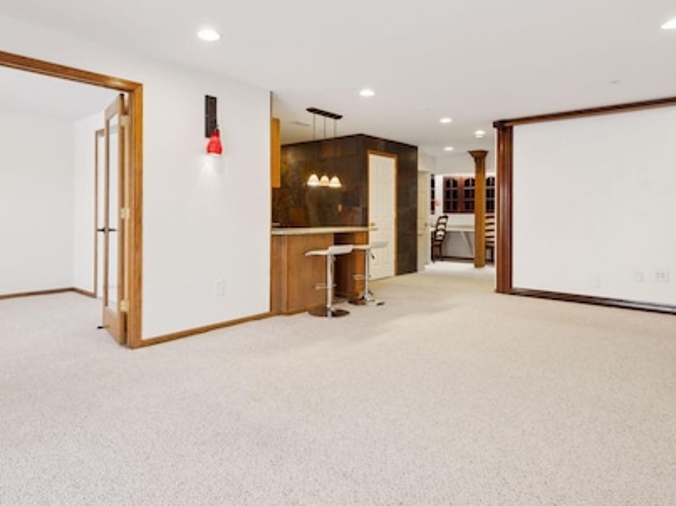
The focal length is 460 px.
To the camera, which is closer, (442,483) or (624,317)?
(442,483)

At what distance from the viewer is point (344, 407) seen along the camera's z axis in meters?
2.67

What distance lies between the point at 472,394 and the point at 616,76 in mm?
3433

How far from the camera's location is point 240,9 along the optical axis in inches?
109

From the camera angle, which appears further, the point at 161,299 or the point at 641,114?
the point at 641,114

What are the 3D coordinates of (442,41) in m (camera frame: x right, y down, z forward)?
(0.78, -1.61, 3.39)

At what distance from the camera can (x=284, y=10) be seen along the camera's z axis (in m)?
2.81

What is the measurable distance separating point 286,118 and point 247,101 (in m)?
1.88

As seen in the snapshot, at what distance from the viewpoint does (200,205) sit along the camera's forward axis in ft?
13.4

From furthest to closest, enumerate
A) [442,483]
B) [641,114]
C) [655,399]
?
[641,114] > [655,399] > [442,483]

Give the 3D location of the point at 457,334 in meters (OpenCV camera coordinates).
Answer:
(1.06, 0.72, 4.32)

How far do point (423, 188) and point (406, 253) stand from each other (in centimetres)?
187

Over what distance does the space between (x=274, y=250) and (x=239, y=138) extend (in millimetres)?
1257

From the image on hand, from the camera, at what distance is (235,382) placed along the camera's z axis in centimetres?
301

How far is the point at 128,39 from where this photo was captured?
322 centimetres

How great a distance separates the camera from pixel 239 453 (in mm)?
2164

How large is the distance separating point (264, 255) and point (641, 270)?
14.2 ft

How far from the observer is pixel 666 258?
5390mm

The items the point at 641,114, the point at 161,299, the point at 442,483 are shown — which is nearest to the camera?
the point at 442,483

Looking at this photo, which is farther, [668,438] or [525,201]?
[525,201]

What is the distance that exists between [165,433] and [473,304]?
4.26 meters

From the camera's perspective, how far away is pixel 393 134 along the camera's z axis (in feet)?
24.9

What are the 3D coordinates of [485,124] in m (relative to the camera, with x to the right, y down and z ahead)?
(2.13, -1.90, 6.70)
